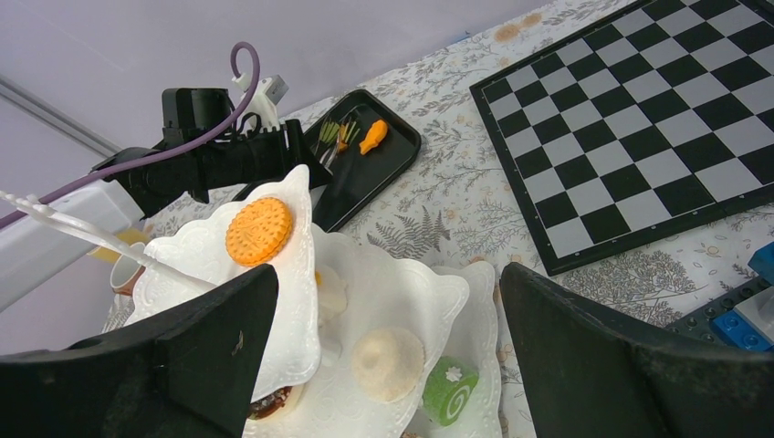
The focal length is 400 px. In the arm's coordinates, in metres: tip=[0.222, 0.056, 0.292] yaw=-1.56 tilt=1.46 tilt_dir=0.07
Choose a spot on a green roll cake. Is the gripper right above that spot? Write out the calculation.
Green roll cake: pixel (453, 379)
Where the gripper would land: (535, 388)
Offset right in the picture ~ -0.065 m
Offset up in the picture ~ 0.009 m
Picture right, in the arm's axes = (cos(yaw), sin(yaw)) = (cos(-1.56), sin(-1.56)) = (0.011, -1.000)
Picture up, in the arm's axes = (-sin(yaw), cos(yaw)) = (1.000, 0.011)
Move = offset right * picture right + offset up * picture up = -0.065 * (0.011, -1.000) + 0.009 * (1.000, 0.011) = (0.008, 0.065) m
Target = tip + move = (0.222, 0.056) + (0.008, 0.065) = (0.230, 0.121) m
Distance to move = sqrt(0.008**2 + 0.065**2) = 0.065 m
Lined up (within 0.02 m)? 0.065 >= 0.02, so no
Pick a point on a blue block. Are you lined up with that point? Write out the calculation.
Blue block: pixel (732, 328)
Where the gripper would land: (535, 388)
Offset right in the picture ~ 0.154 m
Offset up in the picture ~ 0.027 m
Picture right, in the arm's axes = (cos(yaw), sin(yaw)) = (cos(-1.56), sin(-1.56)) = (0.011, -1.000)
Picture up, in the arm's axes = (-sin(yaw), cos(yaw)) = (1.000, 0.011)
Move = offset right * picture right + offset up * picture up = 0.154 * (0.011, -1.000) + 0.027 * (1.000, 0.011) = (0.029, -0.154) m
Target = tip + move = (0.222, 0.056) + (0.029, -0.154) = (0.251, -0.098) m
Distance to move = sqrt(0.029**2 + (-0.154)**2) = 0.157 m
Lined up (within 0.02 m)? 0.157 >= 0.02, so no
